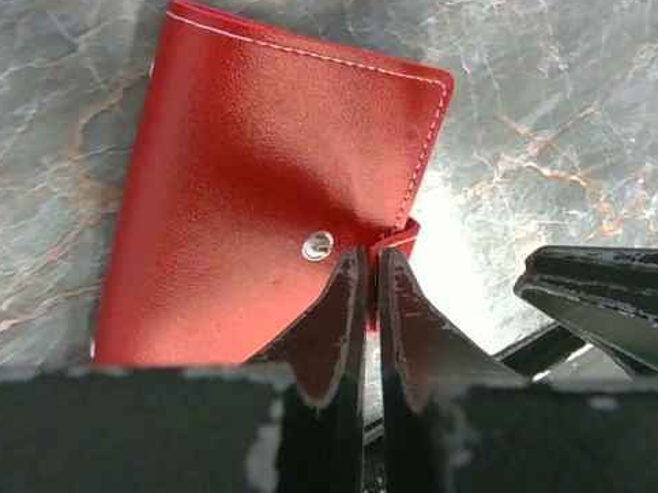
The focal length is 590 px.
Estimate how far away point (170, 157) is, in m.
0.126
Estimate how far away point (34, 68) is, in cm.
11.9
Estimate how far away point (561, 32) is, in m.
0.191
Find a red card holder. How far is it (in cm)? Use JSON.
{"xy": [290, 120], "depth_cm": 13.2}
